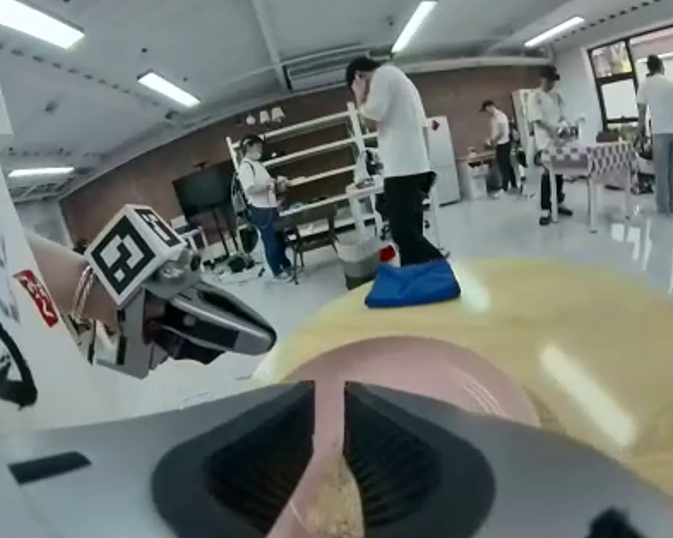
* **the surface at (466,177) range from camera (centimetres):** 432.3
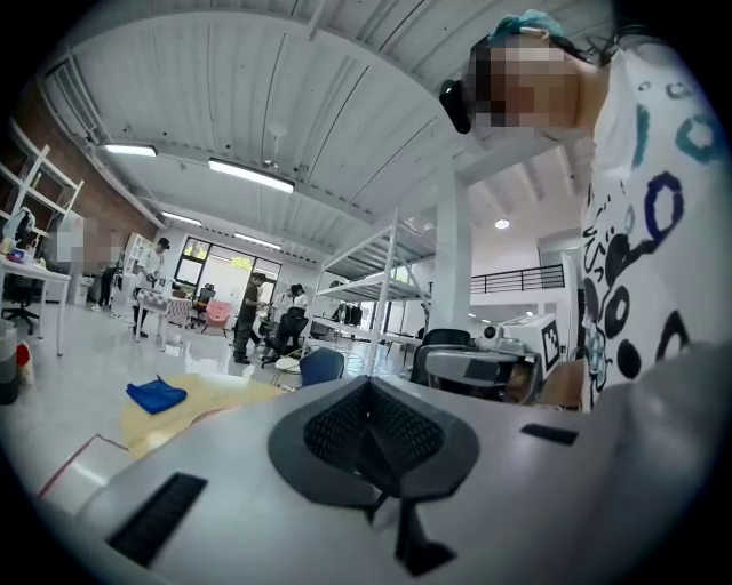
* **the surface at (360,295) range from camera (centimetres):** 227.5
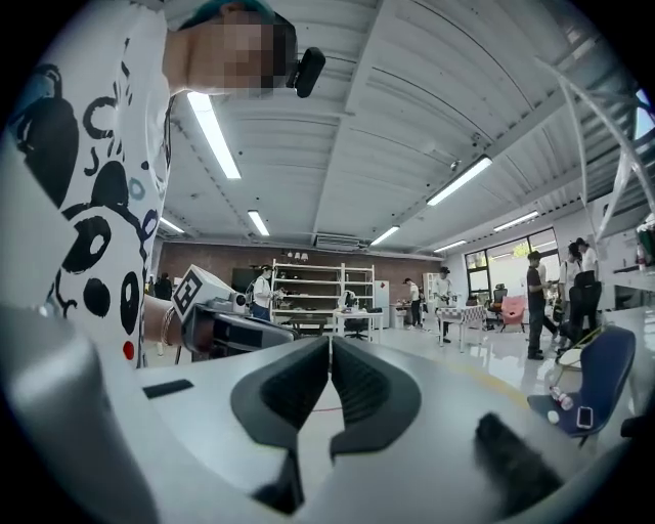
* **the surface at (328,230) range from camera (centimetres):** 456.9
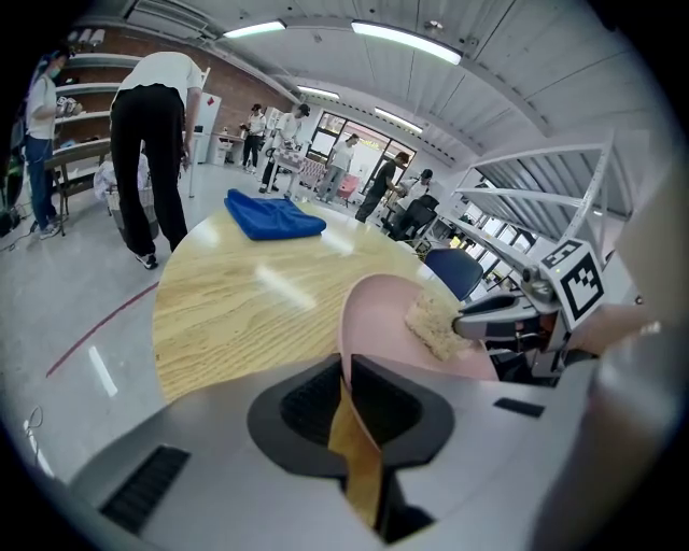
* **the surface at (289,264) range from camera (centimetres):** 20.7
